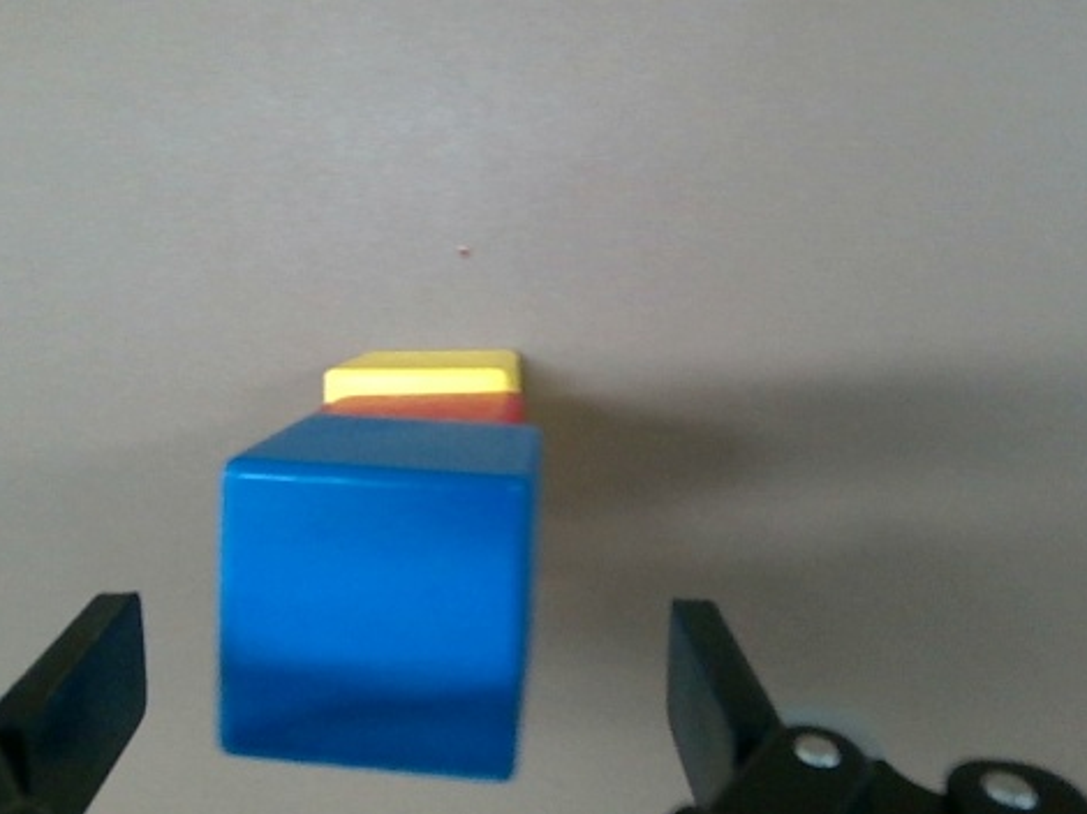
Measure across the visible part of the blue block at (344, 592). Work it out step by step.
Actual span ≈ 4.9 cm
Edges: (220, 584), (529, 606)
Span in pixels = √((529 - 220)² + (606 - 584)²) = 310 px
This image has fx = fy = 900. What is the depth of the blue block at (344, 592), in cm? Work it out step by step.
Depth = focal length · actual span / span in pixels = 900 · 4.9 / 310 = 14.2 cm
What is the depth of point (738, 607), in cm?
28.2
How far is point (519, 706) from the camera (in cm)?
13.8
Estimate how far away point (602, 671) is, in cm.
28.8
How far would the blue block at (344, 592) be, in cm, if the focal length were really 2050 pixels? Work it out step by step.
Depth = focal length · actual span / span in pixels = 2050 · 4.9 / 310 = 32.4 cm
